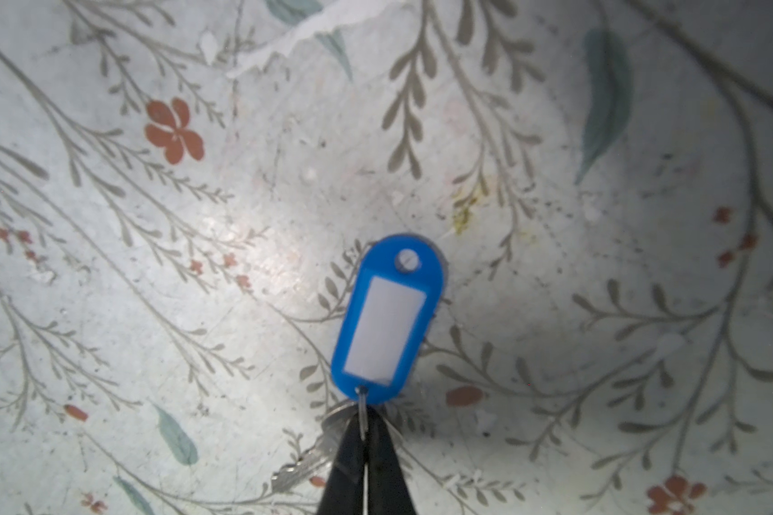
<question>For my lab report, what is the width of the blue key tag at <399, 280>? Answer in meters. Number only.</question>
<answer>0.022</answer>
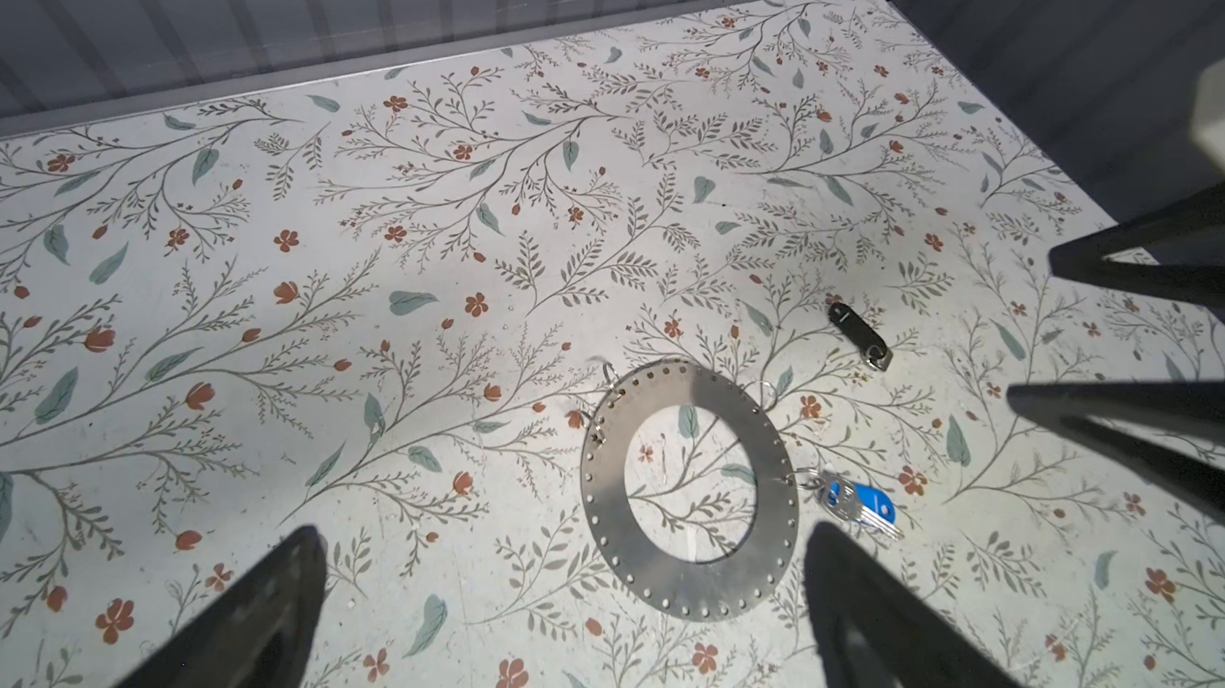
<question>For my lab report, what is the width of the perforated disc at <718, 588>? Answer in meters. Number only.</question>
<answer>0.137</answer>
